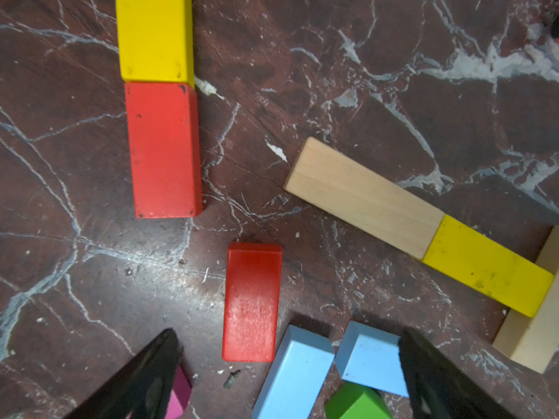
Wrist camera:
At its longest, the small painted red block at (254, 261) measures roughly 6.3 cm.
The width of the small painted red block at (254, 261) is 2.9 cm.
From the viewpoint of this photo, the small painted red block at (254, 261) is 12.6 cm away.
